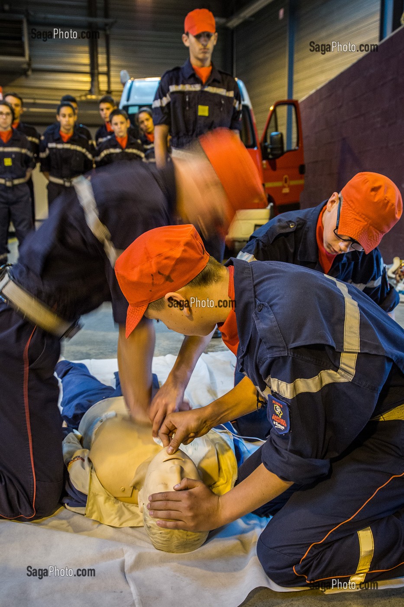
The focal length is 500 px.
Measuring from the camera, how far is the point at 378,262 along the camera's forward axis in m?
2.41

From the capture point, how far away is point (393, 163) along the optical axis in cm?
595

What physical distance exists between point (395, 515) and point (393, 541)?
0.29 ft

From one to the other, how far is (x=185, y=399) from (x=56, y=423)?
0.59 metres

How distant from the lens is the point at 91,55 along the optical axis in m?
12.6

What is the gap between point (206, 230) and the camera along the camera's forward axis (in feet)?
6.05

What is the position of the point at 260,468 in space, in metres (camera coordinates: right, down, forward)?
(0.17, 0.47, 1.44)

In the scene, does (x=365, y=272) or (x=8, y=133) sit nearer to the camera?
(x=365, y=272)

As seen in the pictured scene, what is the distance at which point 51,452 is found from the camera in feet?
6.12

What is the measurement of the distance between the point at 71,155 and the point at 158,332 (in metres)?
3.34

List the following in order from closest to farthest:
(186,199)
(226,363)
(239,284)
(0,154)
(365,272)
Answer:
(239,284) < (186,199) < (365,272) < (226,363) < (0,154)

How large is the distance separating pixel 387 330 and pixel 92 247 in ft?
3.17

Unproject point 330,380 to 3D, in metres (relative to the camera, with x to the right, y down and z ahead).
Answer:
(0.34, 0.20, 1.33)

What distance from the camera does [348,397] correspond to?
1352mm

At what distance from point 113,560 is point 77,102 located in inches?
503

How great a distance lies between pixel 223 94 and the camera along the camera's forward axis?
4.28m

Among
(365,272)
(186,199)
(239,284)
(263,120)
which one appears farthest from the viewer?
(263,120)

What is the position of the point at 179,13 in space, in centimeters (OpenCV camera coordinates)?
(-60, -753, 1302)

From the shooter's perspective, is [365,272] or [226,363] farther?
[226,363]

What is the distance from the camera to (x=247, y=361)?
4.69ft

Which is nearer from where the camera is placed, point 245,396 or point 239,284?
point 239,284

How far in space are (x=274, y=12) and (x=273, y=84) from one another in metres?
1.52

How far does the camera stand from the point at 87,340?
13.0ft
